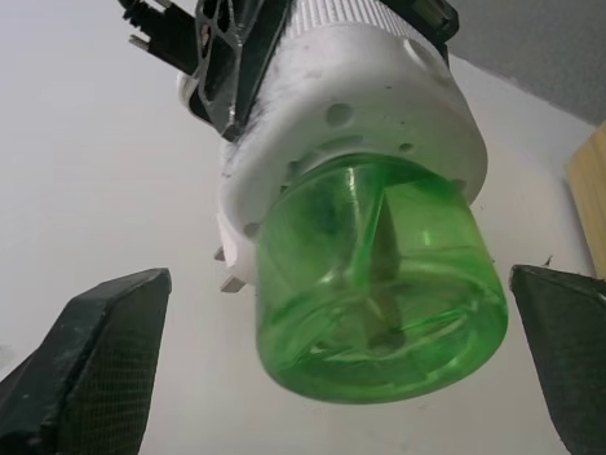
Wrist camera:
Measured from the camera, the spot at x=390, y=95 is 4 in away.
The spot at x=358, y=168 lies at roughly 4 in from the camera.
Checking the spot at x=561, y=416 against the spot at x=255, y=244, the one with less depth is the spot at x=561, y=416.
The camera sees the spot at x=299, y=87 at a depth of 4 in.
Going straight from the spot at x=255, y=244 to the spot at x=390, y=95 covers 2 in.
